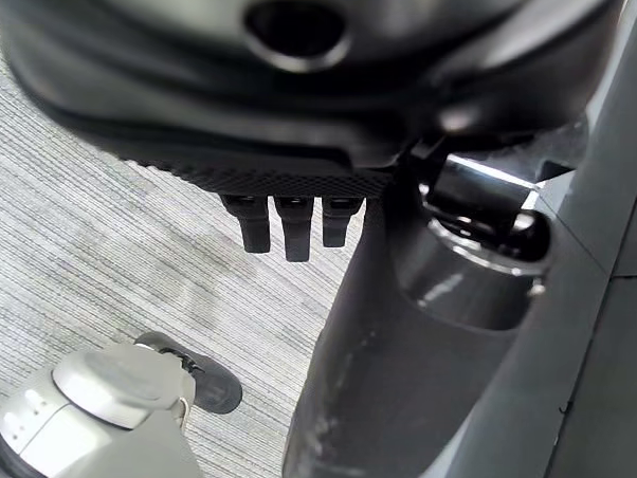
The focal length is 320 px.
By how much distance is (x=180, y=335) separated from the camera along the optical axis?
54.0cm

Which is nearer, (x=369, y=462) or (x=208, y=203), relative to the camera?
(x=369, y=462)

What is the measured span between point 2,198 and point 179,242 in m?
0.237

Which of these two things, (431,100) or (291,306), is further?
(291,306)

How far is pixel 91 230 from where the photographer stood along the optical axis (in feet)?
1.678

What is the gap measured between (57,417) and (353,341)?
22.4cm

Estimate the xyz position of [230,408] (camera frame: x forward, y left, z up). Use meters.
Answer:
(0.551, 0.153, -0.295)

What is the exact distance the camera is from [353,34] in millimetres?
42

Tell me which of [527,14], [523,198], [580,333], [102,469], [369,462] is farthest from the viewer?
[580,333]

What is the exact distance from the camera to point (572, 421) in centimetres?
59.5

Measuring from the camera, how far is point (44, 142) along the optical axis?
50.3 centimetres

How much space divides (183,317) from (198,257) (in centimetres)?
10.4

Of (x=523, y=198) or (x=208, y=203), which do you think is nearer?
(x=523, y=198)

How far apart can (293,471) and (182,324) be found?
507 millimetres

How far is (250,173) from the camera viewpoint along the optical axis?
0.074m

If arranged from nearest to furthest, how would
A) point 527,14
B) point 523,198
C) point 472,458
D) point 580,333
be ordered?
point 527,14, point 523,198, point 472,458, point 580,333

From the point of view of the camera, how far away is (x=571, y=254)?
2.244 feet

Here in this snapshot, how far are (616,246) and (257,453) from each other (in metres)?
0.915

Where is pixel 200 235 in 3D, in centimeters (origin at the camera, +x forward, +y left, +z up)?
(56.7, 20.4, 0.5)

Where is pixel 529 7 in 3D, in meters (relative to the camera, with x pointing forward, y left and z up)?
(0.036, -0.023, 0.025)

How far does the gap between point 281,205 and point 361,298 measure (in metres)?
0.066

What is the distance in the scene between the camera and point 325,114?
2.06 inches

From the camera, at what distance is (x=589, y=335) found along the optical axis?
2.234 ft
